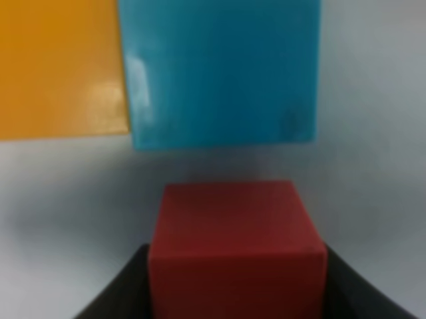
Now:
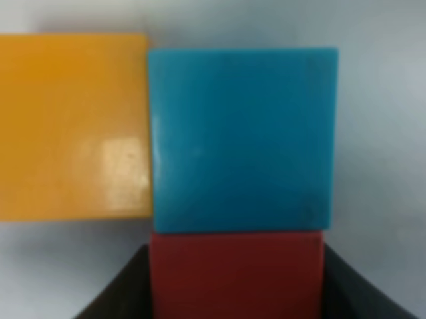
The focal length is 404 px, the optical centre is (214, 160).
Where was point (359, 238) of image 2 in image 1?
[351, 158]
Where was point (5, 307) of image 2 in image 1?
out of view
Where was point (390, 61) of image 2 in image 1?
out of view
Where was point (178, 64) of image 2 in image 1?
out of view
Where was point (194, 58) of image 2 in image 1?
out of view
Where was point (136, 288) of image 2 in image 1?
on the gripper
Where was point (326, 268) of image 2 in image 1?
on the gripper
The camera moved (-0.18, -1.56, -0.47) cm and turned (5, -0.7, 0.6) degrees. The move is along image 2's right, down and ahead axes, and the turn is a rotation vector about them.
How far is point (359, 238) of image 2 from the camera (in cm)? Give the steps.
Same point in image 1: (351, 158)
Lens distortion: small
Corrected for the turn = (351, 158) rotated by (-5, 0.7, -0.6) degrees = (357, 192)
Parallax in y = 192 − 238 = -46 px
Pixels from centre = 192 − 160 = 32 px
Depth = (focal length × move down − pixels from centre × move ahead) / parallax = (404 × (-1.56) − 32 × (-0.47)) / (-46) = (-630.24 − (-15.04)) / (-46) = -615.2 / (-46) = 13.4 cm
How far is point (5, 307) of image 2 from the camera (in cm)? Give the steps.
Same point in image 1: out of view, so can't triangulate
Depth by eye ≈ 13.6 cm
